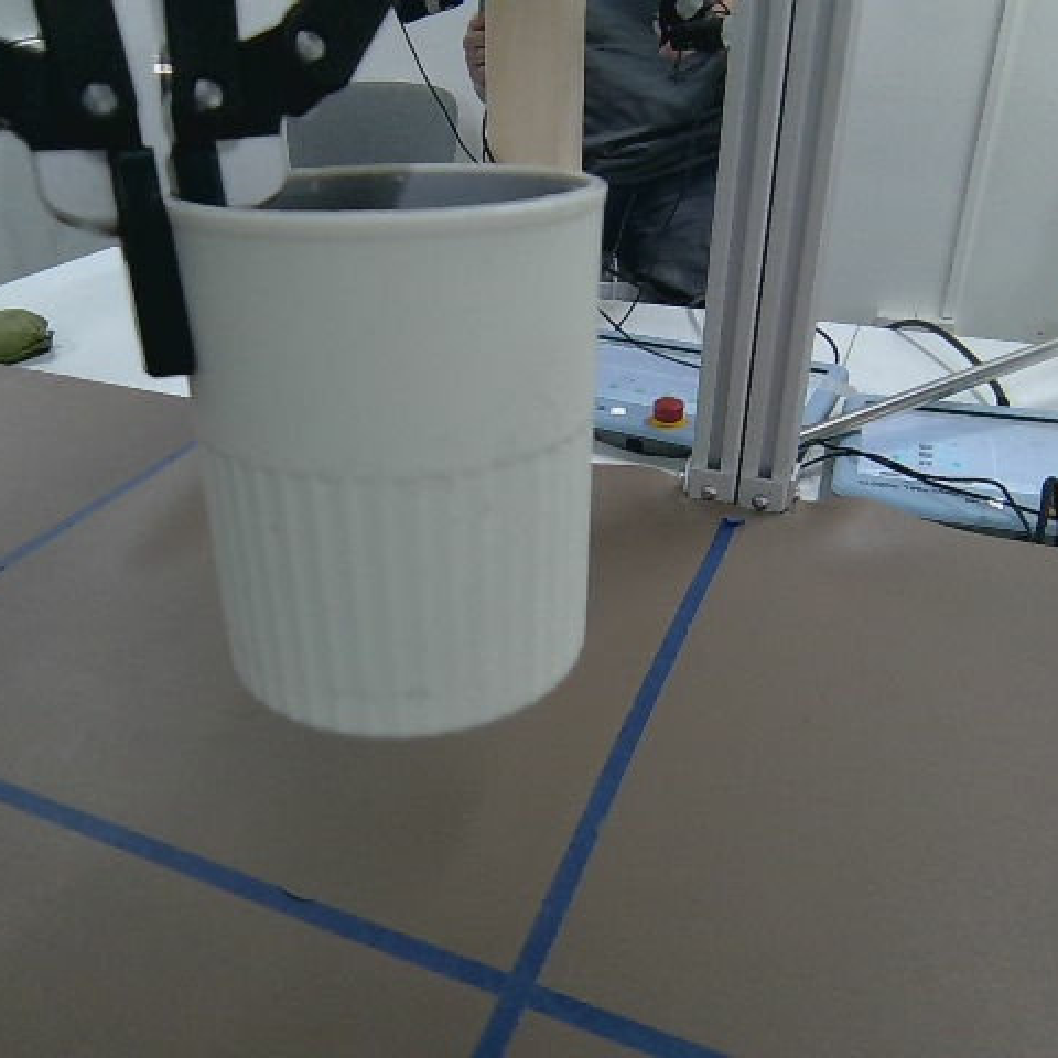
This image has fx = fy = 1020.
[INFO] required jaw opening for the cup: 90 mm.
[INFO] the cup tip-to-tip length: 144 mm.
